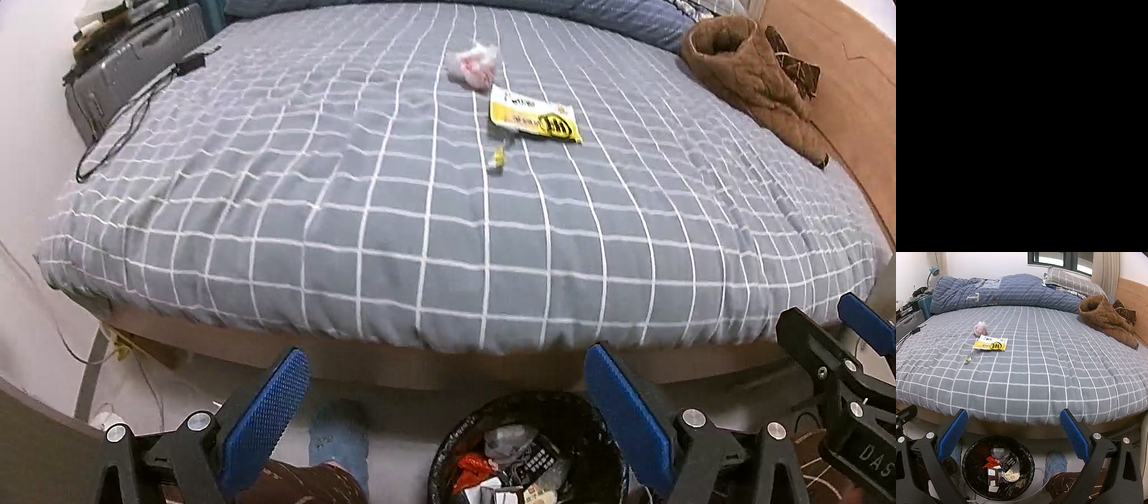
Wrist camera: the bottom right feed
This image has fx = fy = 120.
checking depth order, point <1065, 294> or the brown jacket seen at <1106, 320> nearer the camera? brown jacket seen at <1106, 320>
checking depth order, point <974, 450> or point <956, 378> nearer the camera? point <956, 378>
checking depth order, point <1012, 477> or point <916, 376> nearer the camera? point <916, 376>
